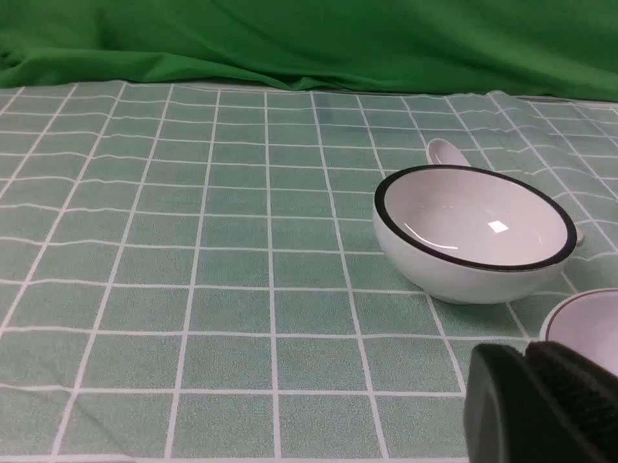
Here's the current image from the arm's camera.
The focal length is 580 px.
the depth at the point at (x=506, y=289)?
12.2 inches
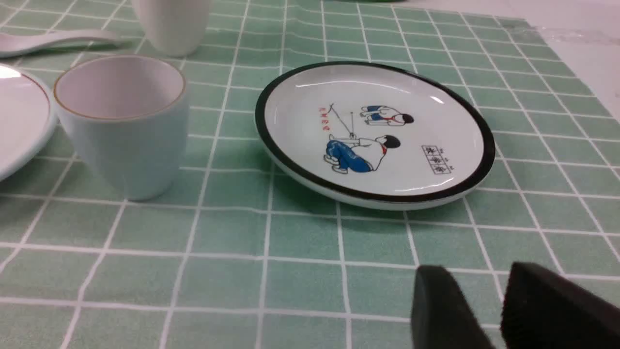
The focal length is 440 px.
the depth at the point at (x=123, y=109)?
11.8 inches
